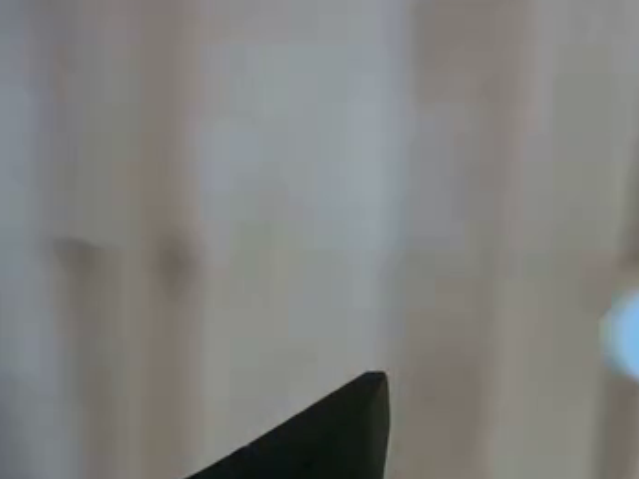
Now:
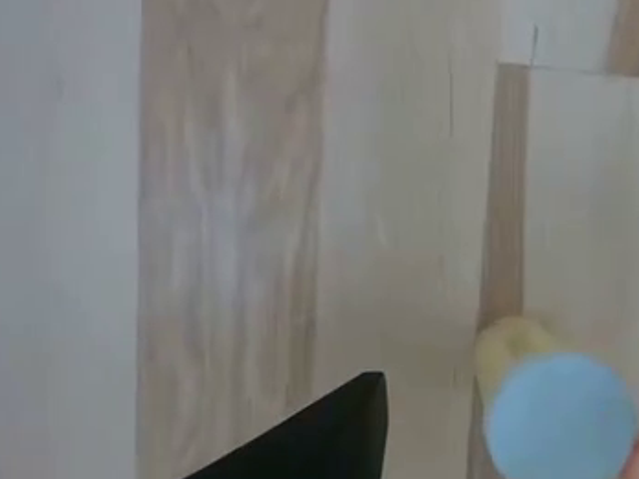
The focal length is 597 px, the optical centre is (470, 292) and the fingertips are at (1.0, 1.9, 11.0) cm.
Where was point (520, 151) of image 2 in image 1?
out of view
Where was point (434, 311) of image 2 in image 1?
[591, 249]
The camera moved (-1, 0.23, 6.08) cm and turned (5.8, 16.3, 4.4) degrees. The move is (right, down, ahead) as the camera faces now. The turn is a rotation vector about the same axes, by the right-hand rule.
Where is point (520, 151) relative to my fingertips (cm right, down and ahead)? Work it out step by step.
Match in image 1: out of view, so can't triangulate
Depth: about 16.2 cm
Right of the camera = (x - centre x) * depth / focal length = (520 - 470) * 16.2 / 597 = 1.4 cm
Down from the camera = (y - centre y) * depth / focal length = (151 - 292) * 16.2 / 597 = -3.8 cm
Offset = (right, down, depth) - fingertips = (1.4, -3.8, 16.2) - (1.0, 1.9, 11.0) = (0.4, -5.7, 5.2) cm
Between the fingers? no
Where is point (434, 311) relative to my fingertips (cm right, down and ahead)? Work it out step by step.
Match in image 1: (591, 249)
Lens distortion: small, but the point shifts too little to triangulate reliably
Depth: about 16.5 cm
Right of the camera = (x - centre x) * depth / focal length = (434 - 470) * 16.5 / 597 = -1.0 cm
Down from the camera = (y - centre y) * depth / focal length = (311 - 292) * 16.5 / 597 = 0.5 cm
Offset = (right, down, depth) - fingertips = (-1.0, 0.5, 16.5) - (1.0, 1.9, 11.0) = (-2.0, -1.4, 5.5) cm
Between the fingers? no
